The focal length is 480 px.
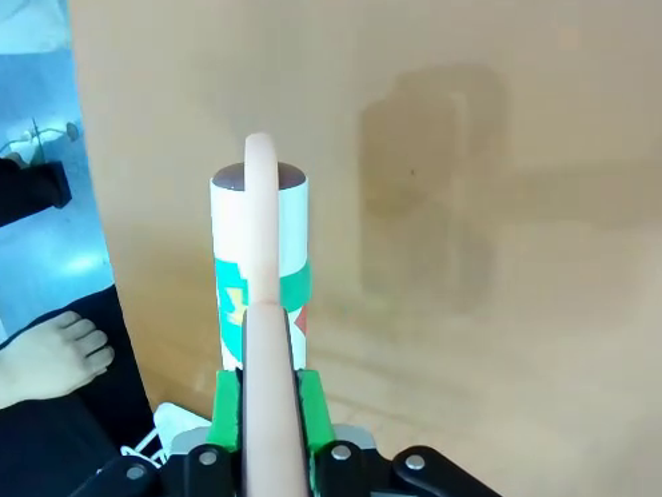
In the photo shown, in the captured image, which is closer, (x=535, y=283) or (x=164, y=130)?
(x=535, y=283)

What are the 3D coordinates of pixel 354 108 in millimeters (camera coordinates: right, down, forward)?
(13, -75, 254)

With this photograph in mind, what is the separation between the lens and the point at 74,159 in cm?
147.0

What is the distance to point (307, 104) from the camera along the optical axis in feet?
0.874

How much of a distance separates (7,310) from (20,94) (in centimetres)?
133.7

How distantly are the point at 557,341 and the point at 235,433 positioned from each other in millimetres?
208

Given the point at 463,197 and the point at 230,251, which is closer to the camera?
the point at 230,251

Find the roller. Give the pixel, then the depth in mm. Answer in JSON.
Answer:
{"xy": [258, 257], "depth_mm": 155}

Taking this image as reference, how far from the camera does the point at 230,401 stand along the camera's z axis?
12.0cm

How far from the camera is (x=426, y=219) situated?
0.261 meters

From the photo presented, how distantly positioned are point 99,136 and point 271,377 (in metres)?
0.305

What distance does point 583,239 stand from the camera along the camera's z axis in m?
0.221

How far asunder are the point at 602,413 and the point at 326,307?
19.5 cm

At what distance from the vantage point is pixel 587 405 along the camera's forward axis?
25.6cm

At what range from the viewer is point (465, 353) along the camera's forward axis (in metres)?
0.285

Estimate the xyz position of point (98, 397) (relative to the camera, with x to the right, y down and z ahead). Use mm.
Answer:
(-287, 185, 531)

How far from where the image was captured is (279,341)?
0.137 meters

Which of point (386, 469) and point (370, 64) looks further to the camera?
point (370, 64)
